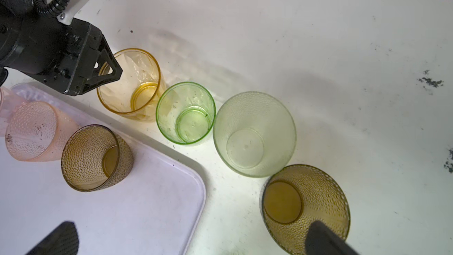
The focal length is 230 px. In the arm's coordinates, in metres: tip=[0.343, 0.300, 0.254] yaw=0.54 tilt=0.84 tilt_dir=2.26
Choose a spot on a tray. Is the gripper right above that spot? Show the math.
Tray: pixel (130, 236)
Going straight down, the gripper lands at: (219, 204)
Error right in the picture ≈ -0.123 m
Error up in the picture ≈ -0.037 m
Picture right, in the arm's axes = (cos(yaw), sin(yaw)) = (cos(0.54), sin(0.54)) = (0.858, 0.514)
Picture up, in the arm's axes = (-sin(yaw), cos(yaw)) = (-0.514, 0.858)
Move = error right · picture right + error up · picture up = -0.123 · (0.858, 0.514) + (-0.037) · (-0.514, 0.858) = (-0.087, -0.095) m
New position = tip + move = (0.343, 0.300) + (-0.087, -0.095) = (0.256, 0.205) m
Length of the move = √((-0.087)² + (-0.095)²) = 0.129 m
Lined up (within 0.02 m)? 0.129 ≥ 0.02, so no
